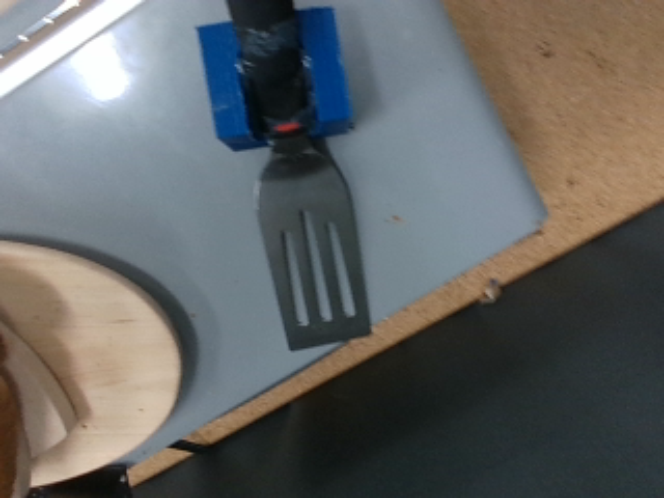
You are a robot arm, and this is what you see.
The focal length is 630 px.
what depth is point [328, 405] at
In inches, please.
About 22.2 inches
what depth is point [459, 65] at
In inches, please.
About 10.9 inches
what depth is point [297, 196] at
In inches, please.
About 11.2 inches
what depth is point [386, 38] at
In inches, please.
About 10.6 inches
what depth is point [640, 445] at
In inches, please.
About 14.3 inches
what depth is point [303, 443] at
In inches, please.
About 21.0 inches
